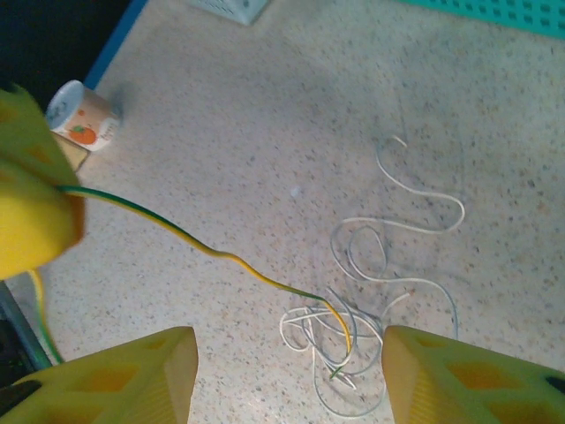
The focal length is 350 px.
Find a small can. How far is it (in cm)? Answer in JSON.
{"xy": [81, 117], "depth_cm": 43.3}
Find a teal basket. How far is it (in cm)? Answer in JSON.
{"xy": [538, 17], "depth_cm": 21.7}
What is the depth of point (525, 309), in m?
0.191
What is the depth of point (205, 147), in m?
0.372
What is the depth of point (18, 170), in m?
0.065
